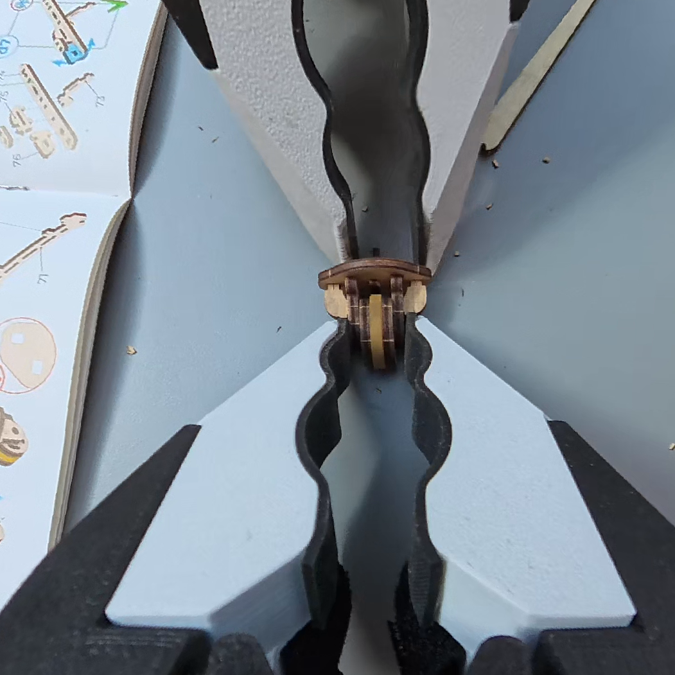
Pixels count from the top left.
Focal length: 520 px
Tell me: the thin pointed wooden stick at <559, 45> or pixel <268, 481>, which is nearer the camera?

Pixel <268, 481>

which one closer to camera, pixel <276, 508> or pixel <399, 609>?

Pixel <276, 508>

Give the range difference of pixel <27, 15> relative to pixel <621, 241>.

4.7 cm

Which one is closer to the lens, pixel <223, 344> or pixel <431, 16>, in this image?

Pixel <431, 16>

